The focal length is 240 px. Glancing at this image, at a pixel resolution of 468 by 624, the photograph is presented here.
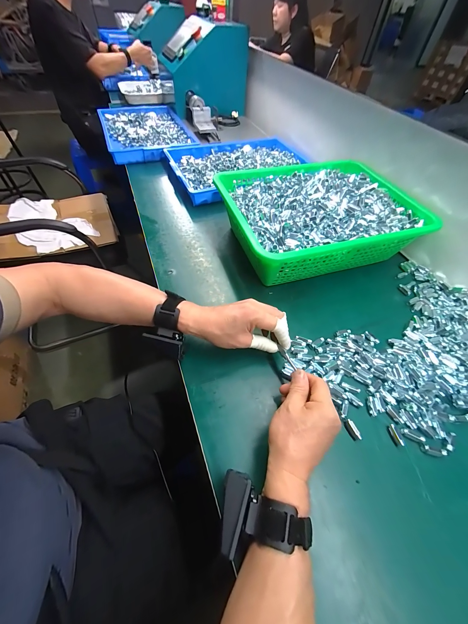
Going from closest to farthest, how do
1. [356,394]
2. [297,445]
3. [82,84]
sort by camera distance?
[297,445] < [356,394] < [82,84]

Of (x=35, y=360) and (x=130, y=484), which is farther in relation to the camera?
(x=35, y=360)

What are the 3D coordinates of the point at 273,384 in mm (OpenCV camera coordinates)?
(61, 114, 381)

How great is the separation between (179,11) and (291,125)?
1177mm

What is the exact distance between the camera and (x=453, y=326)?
17.28 inches

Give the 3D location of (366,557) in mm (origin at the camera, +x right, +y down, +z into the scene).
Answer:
(146, 271, 269)

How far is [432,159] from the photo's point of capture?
49.5 centimetres

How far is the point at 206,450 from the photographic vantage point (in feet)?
1.051

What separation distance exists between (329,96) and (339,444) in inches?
33.83

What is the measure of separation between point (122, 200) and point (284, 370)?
5.724ft

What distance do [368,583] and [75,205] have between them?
143.6cm

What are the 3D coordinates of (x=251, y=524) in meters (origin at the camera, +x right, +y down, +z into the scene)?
(0.018, 0.218, 0.249)

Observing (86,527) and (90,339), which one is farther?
(90,339)

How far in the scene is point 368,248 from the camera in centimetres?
46.4

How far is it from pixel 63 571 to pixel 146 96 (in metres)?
1.611

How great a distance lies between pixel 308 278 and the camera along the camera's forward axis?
1.696ft

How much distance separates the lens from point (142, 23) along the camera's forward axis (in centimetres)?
139.0

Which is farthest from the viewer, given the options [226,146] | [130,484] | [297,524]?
[226,146]

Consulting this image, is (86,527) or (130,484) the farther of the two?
(130,484)

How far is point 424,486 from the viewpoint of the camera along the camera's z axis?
0.307 m

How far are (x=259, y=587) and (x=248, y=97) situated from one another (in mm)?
1401

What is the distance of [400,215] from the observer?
1.668 ft

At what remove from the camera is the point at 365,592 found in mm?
253
